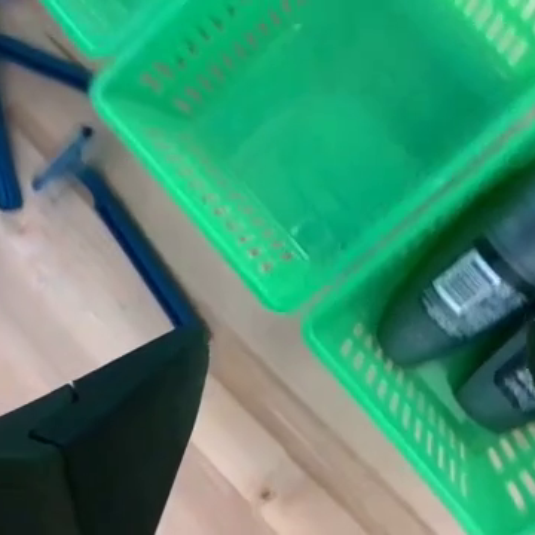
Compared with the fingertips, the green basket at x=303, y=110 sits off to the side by 1.0 inches to the left.
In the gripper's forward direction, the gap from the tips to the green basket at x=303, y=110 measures 5.4 inches.
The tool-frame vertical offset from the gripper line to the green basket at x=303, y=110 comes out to 1.8 inches up.
